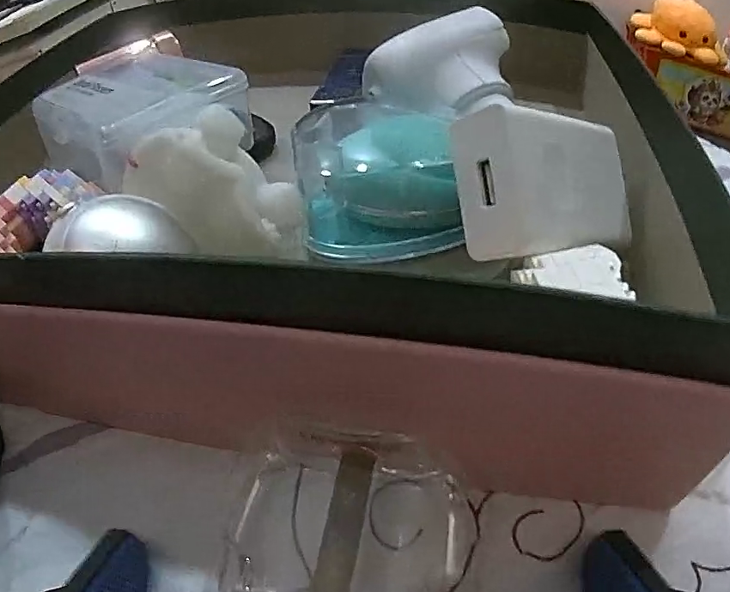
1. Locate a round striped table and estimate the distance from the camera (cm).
Round striped table not visible.
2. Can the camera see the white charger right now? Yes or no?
Yes.
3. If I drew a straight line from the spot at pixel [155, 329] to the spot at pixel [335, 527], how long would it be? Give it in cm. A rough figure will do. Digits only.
5
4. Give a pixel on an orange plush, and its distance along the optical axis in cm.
[686, 20], 81 centimetres
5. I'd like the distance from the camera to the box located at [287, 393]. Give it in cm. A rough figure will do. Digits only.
10
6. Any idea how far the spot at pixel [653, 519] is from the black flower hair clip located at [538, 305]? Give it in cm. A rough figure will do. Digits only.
No black flower hair clip visible.
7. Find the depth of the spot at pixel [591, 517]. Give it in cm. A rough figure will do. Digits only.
10
